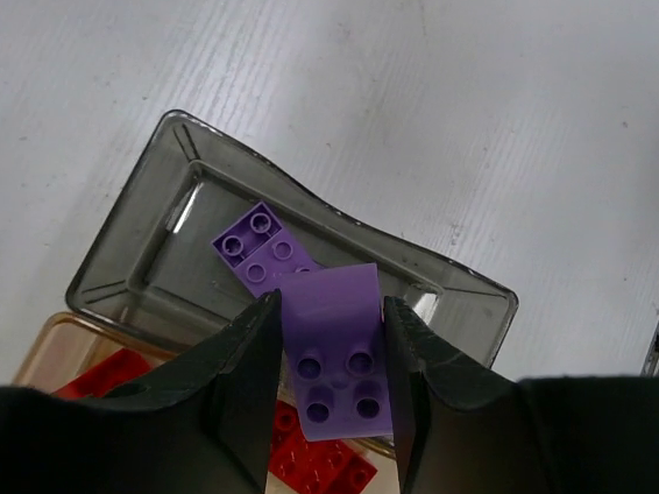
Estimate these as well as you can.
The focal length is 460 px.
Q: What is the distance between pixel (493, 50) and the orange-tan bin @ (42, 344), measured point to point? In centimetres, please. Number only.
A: 26.0
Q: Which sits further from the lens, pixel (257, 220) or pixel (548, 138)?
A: pixel (548, 138)
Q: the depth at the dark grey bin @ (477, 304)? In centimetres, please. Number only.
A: 25.5
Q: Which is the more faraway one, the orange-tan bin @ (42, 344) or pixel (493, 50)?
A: pixel (493, 50)
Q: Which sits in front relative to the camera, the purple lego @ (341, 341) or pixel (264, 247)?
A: purple lego @ (341, 341)
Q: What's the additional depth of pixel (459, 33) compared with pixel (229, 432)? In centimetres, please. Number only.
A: 17.1
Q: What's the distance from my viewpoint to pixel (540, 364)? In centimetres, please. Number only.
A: 26.2
